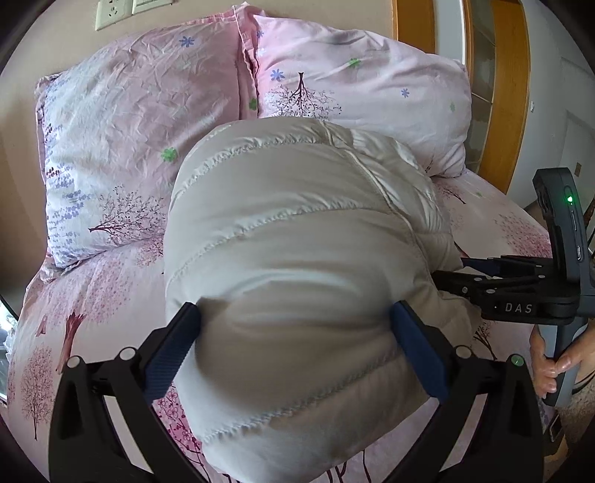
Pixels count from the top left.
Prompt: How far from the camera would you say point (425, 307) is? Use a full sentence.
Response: From the lens, point (425, 307) is about 4.5 inches away.

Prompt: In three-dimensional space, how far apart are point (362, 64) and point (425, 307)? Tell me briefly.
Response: Straight-line distance, point (362, 64) to point (425, 307): 15.1 inches.

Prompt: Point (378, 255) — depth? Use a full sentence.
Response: The photo places point (378, 255) at a depth of 4.4 inches.

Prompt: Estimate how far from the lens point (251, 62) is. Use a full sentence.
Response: The distance from the camera to point (251, 62) is 12.0 inches.

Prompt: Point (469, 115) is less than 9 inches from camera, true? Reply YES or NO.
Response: NO.

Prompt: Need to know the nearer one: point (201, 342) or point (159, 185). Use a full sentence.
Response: From the camera's viewpoint, the closer of point (201, 342) and point (159, 185) is point (201, 342).

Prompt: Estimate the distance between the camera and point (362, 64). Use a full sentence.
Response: The z-distance from the camera to point (362, 64) is 11.3 inches.

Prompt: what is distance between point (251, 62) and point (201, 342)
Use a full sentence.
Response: The distance of point (251, 62) from point (201, 342) is about 16.7 inches.

